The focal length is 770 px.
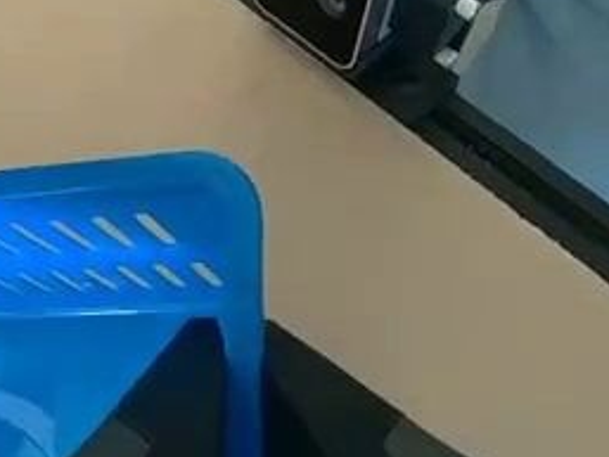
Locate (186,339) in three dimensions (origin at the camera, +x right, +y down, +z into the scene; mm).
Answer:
(-15, 14, 95)

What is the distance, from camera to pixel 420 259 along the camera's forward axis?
0.218 metres

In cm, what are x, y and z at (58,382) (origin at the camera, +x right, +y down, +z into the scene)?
(-5.0, 3.2, 15.2)

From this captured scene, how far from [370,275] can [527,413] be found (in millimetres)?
51

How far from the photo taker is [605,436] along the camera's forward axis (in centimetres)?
20.3

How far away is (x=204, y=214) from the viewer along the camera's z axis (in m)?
0.108

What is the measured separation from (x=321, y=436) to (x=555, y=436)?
0.480 ft

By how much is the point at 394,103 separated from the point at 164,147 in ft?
0.228

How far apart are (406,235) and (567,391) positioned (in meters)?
0.056

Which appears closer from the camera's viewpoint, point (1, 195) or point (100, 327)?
point (1, 195)

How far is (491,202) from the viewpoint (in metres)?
0.227

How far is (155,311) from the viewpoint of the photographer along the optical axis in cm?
15.1

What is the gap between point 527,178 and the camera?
0.228 meters

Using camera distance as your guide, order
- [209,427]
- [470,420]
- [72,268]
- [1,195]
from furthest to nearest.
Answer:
1. [470,420]
2. [72,268]
3. [1,195]
4. [209,427]

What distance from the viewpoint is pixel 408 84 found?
237mm

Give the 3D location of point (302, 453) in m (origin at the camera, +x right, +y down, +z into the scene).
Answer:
(-0.001, 0.021, 0.074)

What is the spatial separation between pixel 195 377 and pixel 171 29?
0.182m

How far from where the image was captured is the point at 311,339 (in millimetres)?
207

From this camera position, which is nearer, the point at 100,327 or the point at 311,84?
the point at 100,327

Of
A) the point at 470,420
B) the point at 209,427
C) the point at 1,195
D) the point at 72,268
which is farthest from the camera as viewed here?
the point at 470,420

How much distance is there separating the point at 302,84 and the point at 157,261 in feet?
0.402

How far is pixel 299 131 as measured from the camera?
0.760 feet
